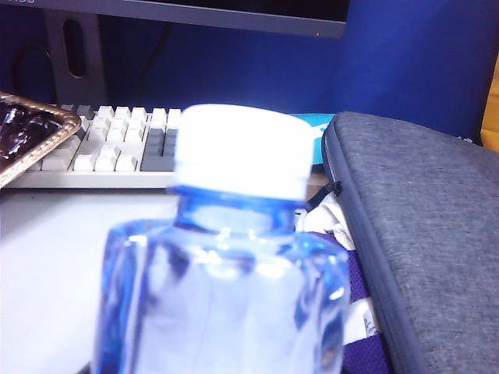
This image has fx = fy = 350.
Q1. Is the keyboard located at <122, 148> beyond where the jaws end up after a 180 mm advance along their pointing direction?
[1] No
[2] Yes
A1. 2

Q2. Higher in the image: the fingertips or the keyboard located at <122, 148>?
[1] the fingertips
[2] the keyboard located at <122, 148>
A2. 2

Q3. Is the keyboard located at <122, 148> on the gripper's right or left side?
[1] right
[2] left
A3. 2

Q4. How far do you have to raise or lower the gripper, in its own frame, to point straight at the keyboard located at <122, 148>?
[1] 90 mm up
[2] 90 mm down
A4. 2

